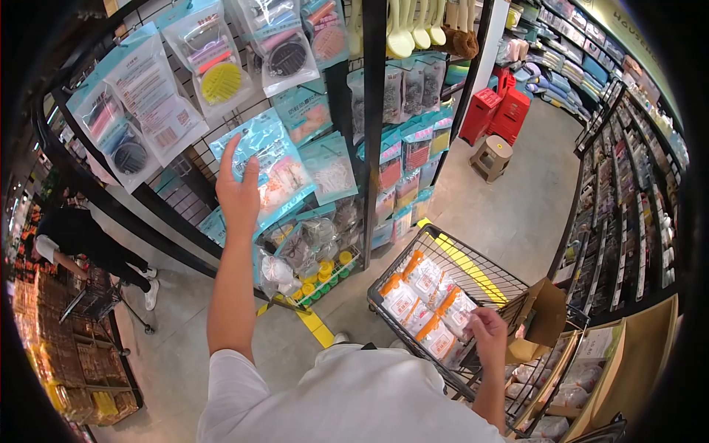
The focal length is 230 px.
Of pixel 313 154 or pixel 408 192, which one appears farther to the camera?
pixel 408 192

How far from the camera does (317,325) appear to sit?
49.31 inches

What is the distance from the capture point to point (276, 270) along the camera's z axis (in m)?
0.66

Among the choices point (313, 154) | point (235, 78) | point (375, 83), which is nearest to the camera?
point (235, 78)

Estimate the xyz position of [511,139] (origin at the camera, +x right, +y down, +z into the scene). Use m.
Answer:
(1.670, -0.826, 1.765)

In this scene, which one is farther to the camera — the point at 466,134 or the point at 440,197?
the point at 466,134

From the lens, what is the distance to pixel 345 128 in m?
0.58

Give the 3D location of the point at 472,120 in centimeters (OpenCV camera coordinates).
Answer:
(113.0, -90.1, 169.2)

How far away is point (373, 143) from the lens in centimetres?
52.6

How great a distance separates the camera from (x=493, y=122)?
5.998 ft

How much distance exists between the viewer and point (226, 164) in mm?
290

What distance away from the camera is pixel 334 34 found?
0.900 ft

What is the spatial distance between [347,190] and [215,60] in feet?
1.60

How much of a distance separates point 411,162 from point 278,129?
578 mm

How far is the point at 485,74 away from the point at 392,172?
64.55 inches

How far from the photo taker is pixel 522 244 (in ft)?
4.86

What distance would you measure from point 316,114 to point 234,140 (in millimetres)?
236

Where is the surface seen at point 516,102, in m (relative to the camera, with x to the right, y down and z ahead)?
(1.567, -1.094, 1.463)

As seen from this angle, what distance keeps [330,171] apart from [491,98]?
71.20 inches

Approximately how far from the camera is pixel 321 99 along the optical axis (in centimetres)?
46.3

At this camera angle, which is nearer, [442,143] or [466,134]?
[442,143]

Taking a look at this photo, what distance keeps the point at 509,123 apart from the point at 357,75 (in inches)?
81.52

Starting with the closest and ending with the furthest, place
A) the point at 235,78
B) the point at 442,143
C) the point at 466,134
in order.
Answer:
the point at 235,78 < the point at 442,143 < the point at 466,134
